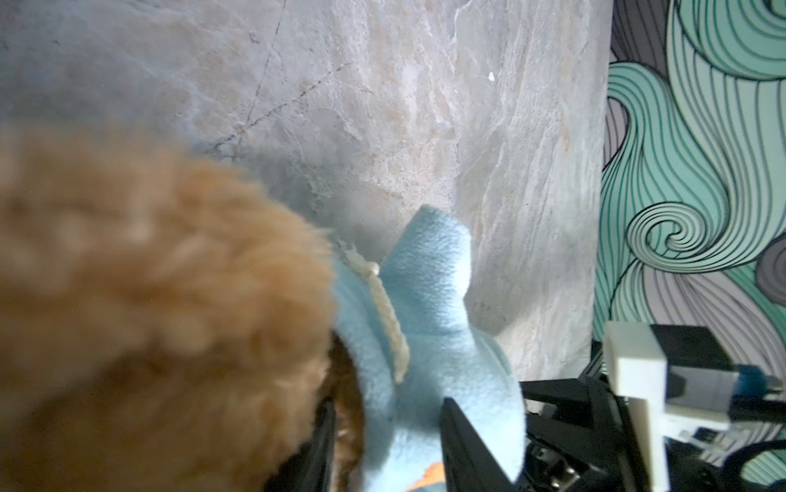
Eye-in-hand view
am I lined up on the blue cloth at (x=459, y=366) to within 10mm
nope
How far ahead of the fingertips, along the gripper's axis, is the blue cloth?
I'd say 11mm.
